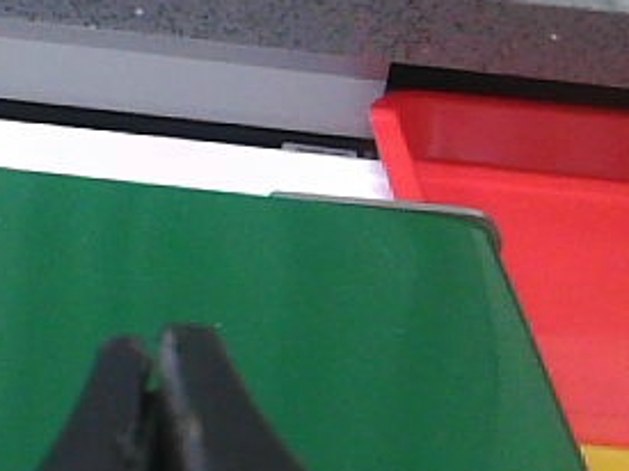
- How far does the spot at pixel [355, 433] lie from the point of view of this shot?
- 29.2 centimeters
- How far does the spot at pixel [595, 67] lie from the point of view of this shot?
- 54.4 centimeters
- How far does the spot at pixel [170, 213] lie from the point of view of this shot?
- 36.6 centimeters
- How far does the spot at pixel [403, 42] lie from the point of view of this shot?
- 53.3 centimeters
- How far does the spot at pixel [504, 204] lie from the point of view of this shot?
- 55.0 centimeters
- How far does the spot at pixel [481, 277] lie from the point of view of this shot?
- 36.4 centimeters
